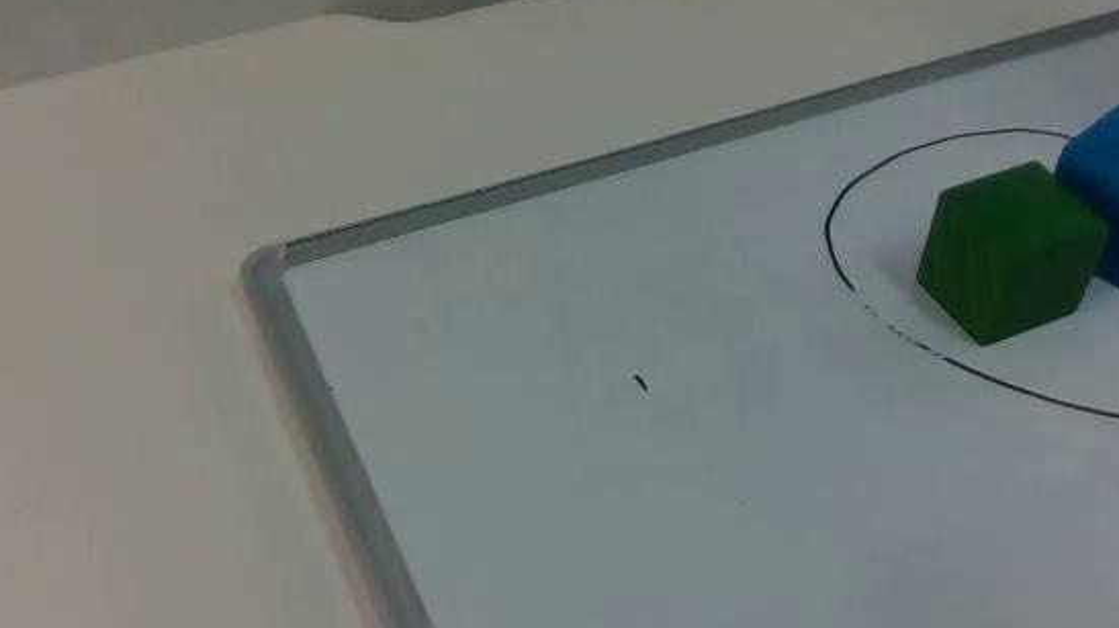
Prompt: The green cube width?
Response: 0.077 m.

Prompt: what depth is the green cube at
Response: 0.501 m.

